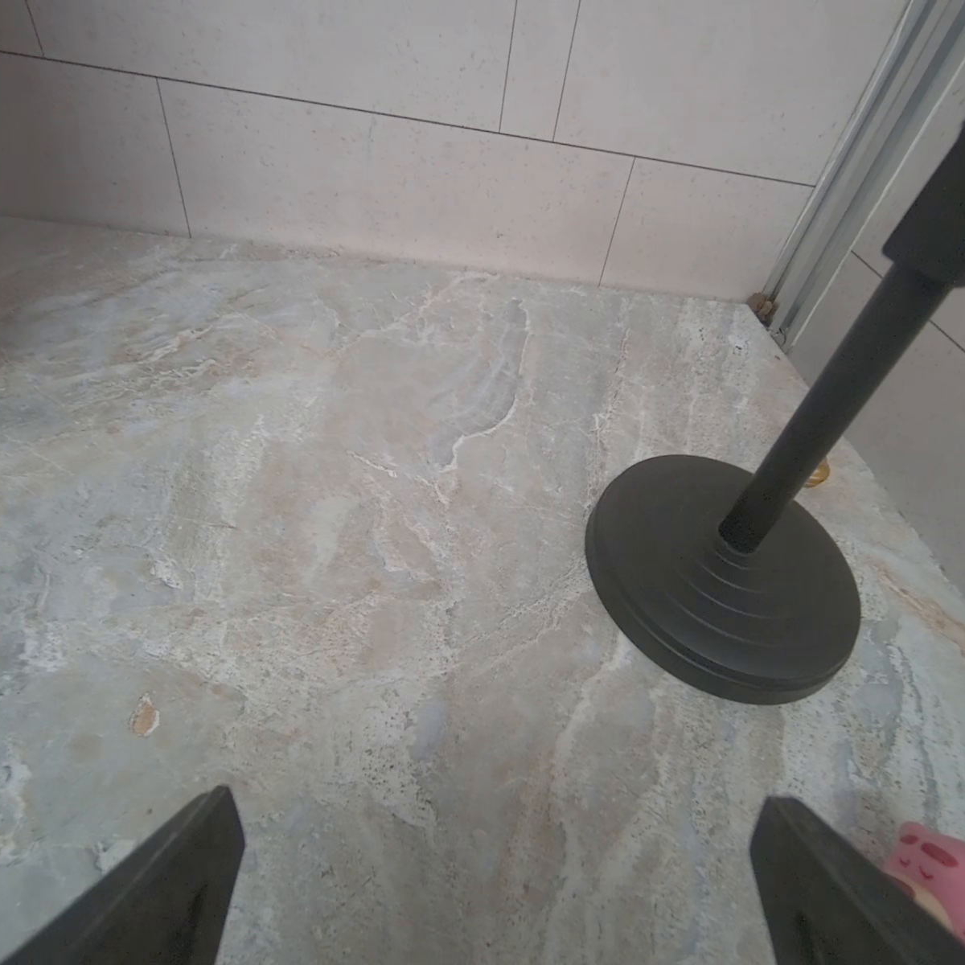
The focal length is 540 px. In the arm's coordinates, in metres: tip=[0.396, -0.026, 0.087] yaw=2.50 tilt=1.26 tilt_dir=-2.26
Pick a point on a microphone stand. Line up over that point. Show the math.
Microphone stand: at (722, 585)
Spot straight below the gripper: (456, 922)
Offset right in the image ≈ 0.100 m
Offset up in the image ≈ 0.105 m
Image right, in the arm's axes = (cos(yaw), sin(yaw)) = (cos(2.50), sin(2.50)) = (-0.801, 0.598)
Image up, in the arm's axes = (-sin(yaw), cos(yaw)) = (-0.598, -0.801)
Move = offset right * image right + offset up * image up = 0.100 * (-0.801, 0.598) + 0.105 * (-0.598, -0.801) = (-0.143, -0.024) m
New position = tip + move = (0.396, -0.026) + (-0.143, -0.024) = (0.253, -0.050) m
Distance to move = sqrt((-0.143)^2 + (-0.024)^2) = 0.145 m
Already lined up (within 0.02 m)? 0.145 >= 0.02, so no
